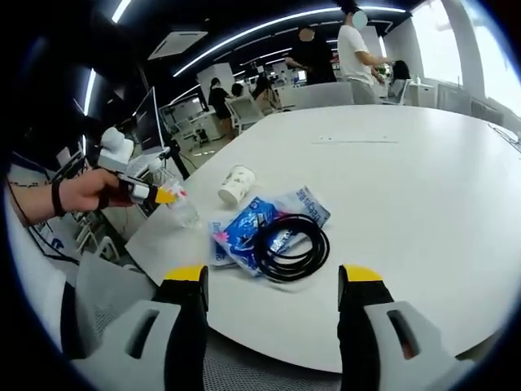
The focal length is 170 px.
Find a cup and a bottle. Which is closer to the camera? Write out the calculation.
Cup: pixel (241, 178), depth: about 38.7 cm
Bottle: pixel (185, 213), depth: about 34.5 cm
Comparison: 34.5 < 38.7
Closer to the camera: bottle
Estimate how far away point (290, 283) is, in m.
0.212
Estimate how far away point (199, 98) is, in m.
4.537
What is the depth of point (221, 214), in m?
0.384
